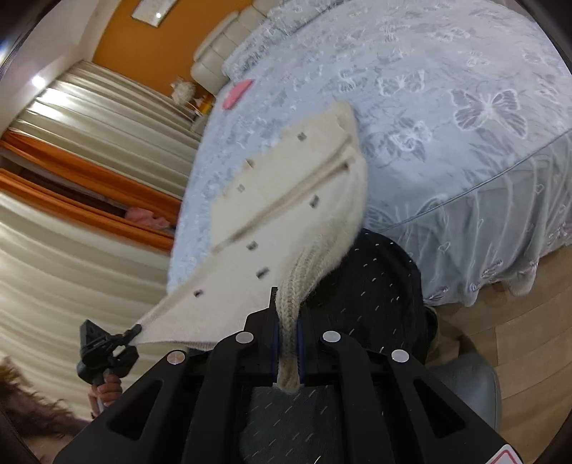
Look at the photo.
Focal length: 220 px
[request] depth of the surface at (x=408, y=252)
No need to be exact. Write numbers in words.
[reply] three hundred six millimetres
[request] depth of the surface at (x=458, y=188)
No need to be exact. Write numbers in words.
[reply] two hundred twenty-five millimetres
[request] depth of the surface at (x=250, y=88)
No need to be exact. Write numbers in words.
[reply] one thousand fifty-one millimetres
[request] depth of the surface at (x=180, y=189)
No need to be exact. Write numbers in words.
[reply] one thousand seven hundred eleven millimetres
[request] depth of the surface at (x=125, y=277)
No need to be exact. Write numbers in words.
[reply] one thousand two hundred five millimetres
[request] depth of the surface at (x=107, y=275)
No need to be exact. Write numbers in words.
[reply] one thousand ninety-six millimetres
